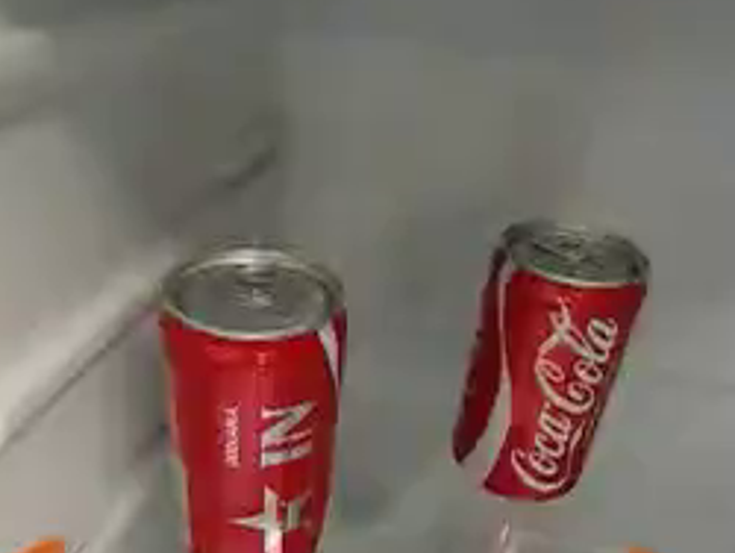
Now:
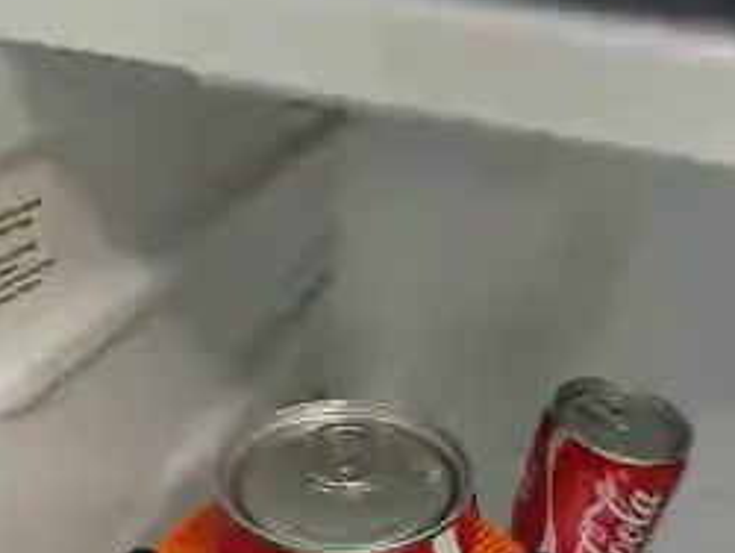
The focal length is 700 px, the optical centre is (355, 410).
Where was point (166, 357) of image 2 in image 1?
[73, 171]
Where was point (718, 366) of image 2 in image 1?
[683, 235]
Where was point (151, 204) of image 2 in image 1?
out of view
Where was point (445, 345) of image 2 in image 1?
[401, 233]
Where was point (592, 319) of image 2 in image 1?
[551, 192]
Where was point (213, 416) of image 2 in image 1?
[140, 267]
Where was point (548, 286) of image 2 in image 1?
[503, 159]
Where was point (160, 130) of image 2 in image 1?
out of view
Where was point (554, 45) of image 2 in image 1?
out of view
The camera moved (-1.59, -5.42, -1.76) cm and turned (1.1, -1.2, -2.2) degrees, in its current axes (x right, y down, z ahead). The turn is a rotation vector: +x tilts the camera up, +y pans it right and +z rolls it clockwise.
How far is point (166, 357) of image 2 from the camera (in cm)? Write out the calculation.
In image 1: (73, 171)
Lens distortion: small
Corrected for the turn = (73, 171) rotated by (-1.1, 1.2, 2.2) degrees = (101, 178)
Shift in y = 178 - 357 = -179 px
Pixels from centre = 178 - 410 = -232 px
Depth = (focal length * move down - pixels from centre * move ahead) / shift = (700 * (-5.42) - (-232) * (-1.76)) / (-179) = (-3794 - 408.32) / (-179) = -4202.32 / (-179) = 23.5 cm
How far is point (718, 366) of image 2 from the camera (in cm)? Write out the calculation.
In image 1: (683, 235)
Lens distortion: small
Corrected for the turn = (683, 235) rotated by (-1.1, 1.2, 2.2) degrees = (706, 261)
Shift in y = 261 - 366 = -105 px
Pixels from centre = 261 - 410 = -149 px
Depth = (focal length * move down - pixels from centre * move ahead) / shift = (700 * (-5.42) - (-149) * (-1.76)) / (-105) = (-3794 - 262.24) / (-105) = -4056.24 / (-105) = 38.6 cm
